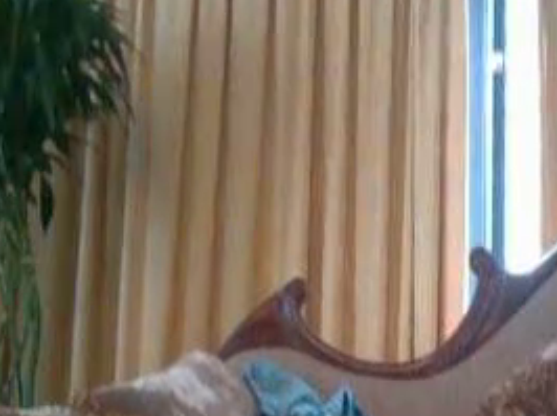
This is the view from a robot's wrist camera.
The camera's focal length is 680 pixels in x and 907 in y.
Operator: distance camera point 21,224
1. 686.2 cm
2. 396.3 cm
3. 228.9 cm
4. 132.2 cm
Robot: 3. 228.9 cm
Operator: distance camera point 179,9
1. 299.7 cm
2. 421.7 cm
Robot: 1. 299.7 cm
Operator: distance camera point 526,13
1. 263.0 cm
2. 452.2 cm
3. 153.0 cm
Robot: 1. 263.0 cm
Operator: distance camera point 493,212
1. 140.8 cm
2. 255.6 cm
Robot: 2. 255.6 cm
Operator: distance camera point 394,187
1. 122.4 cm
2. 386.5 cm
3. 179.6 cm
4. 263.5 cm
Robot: 4. 263.5 cm
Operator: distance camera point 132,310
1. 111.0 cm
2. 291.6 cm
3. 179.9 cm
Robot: 2. 291.6 cm
